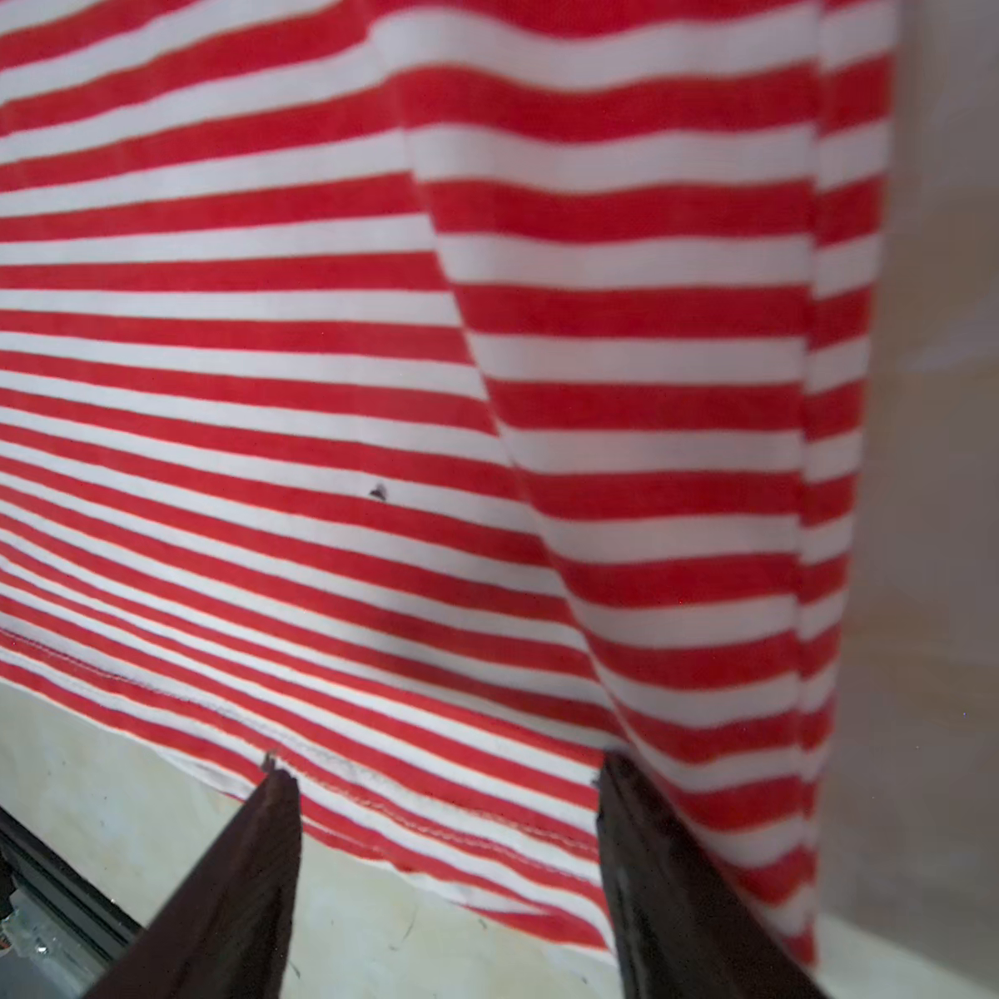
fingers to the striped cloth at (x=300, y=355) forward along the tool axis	0.029 m.
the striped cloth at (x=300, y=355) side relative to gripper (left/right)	Left.
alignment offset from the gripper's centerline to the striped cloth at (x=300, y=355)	Left by 0.026 m, then up by 0.064 m.
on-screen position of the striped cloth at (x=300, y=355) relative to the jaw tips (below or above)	Above.
